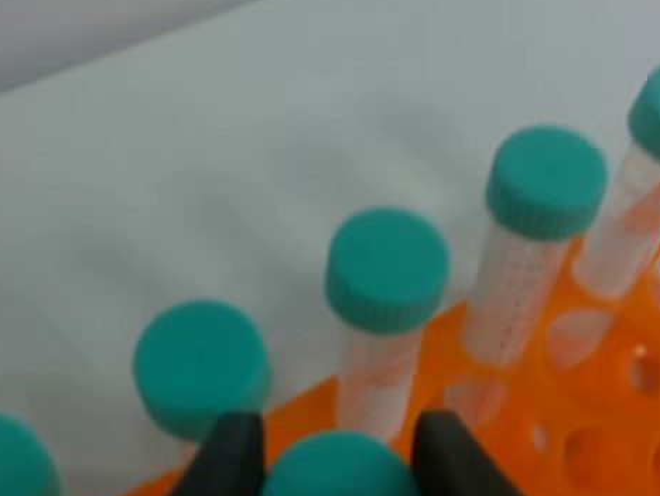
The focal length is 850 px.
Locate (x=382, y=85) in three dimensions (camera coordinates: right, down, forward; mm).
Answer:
(20, -63, 334)

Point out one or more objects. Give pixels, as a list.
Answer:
- rack (649, 402)

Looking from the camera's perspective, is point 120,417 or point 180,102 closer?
point 120,417

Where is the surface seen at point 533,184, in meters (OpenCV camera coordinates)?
(0.036, -0.011, 0.152)

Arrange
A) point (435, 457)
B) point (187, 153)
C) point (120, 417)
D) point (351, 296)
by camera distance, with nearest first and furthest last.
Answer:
point (435, 457) < point (351, 296) < point (120, 417) < point (187, 153)

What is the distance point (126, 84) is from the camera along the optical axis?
331mm

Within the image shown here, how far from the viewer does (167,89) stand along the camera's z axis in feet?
1.080

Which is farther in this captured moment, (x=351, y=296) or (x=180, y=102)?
(x=180, y=102)

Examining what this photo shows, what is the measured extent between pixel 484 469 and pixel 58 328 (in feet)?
0.643

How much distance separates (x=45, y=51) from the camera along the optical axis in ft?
1.106

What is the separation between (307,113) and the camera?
0.325 m

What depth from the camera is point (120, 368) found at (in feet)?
0.854

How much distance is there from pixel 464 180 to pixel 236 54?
0.105 metres

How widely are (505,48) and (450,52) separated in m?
0.022

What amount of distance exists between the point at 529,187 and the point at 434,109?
0.181 m

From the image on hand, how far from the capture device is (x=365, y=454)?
0.354 ft

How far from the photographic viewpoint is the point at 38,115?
1.047ft

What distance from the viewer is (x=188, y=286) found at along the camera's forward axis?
10.96 inches
